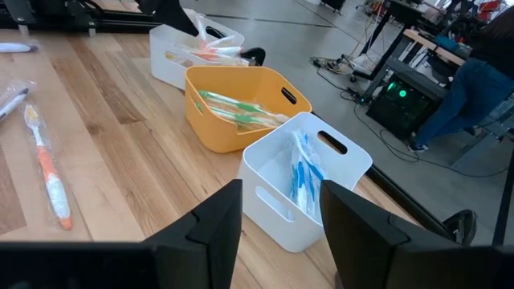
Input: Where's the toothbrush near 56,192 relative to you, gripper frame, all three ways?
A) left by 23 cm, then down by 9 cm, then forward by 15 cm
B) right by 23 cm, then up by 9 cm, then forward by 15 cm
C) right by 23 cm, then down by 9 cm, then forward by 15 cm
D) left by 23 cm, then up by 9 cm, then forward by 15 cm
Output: A
